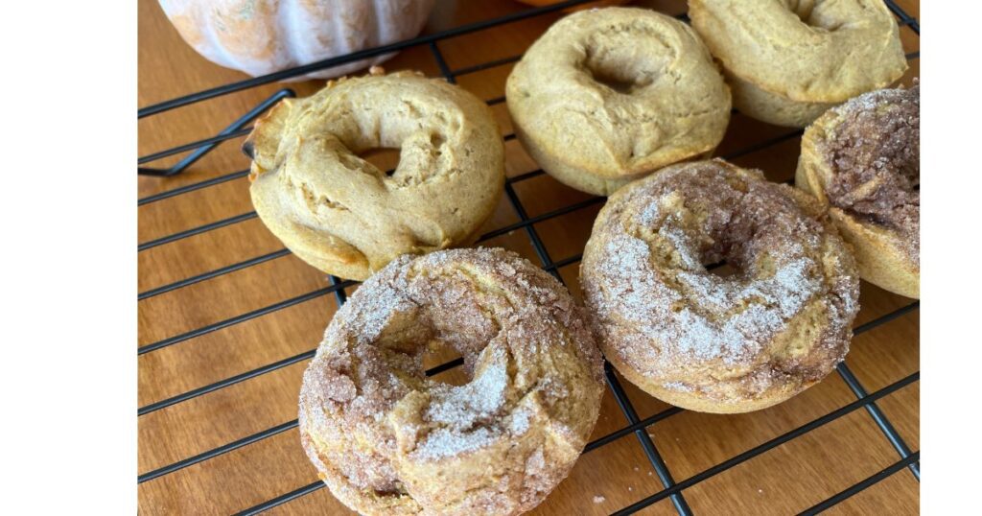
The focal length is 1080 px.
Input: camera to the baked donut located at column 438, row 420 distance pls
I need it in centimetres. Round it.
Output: 27
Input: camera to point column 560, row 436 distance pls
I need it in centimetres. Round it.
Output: 27
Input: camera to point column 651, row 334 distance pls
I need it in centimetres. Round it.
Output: 29
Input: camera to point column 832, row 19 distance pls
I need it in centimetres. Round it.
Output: 36
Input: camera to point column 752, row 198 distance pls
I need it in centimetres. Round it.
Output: 31
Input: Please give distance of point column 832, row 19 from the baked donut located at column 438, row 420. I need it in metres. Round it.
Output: 0.19
